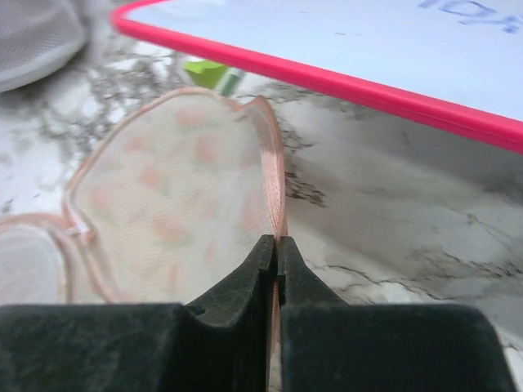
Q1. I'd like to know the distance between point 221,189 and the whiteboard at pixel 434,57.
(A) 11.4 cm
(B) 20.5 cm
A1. B

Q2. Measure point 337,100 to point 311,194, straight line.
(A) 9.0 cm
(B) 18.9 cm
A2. A

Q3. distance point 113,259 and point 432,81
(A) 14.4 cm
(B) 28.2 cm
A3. B

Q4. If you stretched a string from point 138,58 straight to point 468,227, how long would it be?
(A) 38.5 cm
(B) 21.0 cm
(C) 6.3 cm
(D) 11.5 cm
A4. A

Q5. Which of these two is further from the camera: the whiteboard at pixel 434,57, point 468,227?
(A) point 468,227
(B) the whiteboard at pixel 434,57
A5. A

